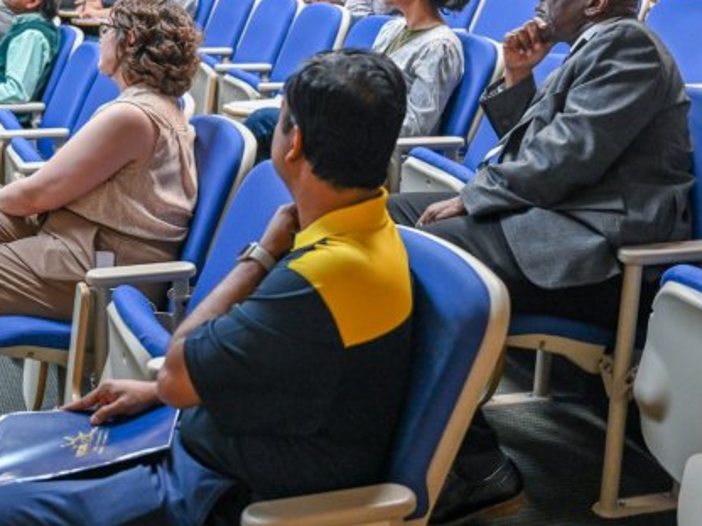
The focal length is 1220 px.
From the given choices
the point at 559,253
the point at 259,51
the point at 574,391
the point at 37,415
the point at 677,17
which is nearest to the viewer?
the point at 37,415

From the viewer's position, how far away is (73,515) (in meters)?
1.43

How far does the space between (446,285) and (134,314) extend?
0.64 m

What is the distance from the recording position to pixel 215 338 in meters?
1.35

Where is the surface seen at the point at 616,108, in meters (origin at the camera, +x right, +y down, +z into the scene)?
(0.49, -0.29, 2.26)

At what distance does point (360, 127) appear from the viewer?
144 centimetres

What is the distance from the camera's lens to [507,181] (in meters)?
2.36

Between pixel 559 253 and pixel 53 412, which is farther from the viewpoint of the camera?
pixel 559 253

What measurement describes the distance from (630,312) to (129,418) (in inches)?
38.5

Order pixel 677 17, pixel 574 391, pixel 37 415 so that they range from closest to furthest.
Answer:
1. pixel 37 415
2. pixel 574 391
3. pixel 677 17

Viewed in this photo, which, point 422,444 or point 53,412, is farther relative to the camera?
point 53,412

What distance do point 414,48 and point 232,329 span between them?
2.15 m

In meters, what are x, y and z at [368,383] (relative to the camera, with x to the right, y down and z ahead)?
(0.02, 0.14, 1.38)

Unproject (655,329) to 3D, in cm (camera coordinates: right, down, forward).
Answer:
(52, 11, 209)

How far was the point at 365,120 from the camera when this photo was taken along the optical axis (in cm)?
144

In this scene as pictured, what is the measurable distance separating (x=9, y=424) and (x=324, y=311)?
1.96 feet

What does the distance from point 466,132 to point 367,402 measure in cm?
196

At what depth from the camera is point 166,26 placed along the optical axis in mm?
2441

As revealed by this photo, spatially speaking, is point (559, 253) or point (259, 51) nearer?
point (559, 253)

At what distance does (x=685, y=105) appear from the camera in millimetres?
2327

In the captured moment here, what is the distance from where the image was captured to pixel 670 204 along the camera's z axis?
225 cm

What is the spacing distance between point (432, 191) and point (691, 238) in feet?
2.37

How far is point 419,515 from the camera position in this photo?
1.42 m
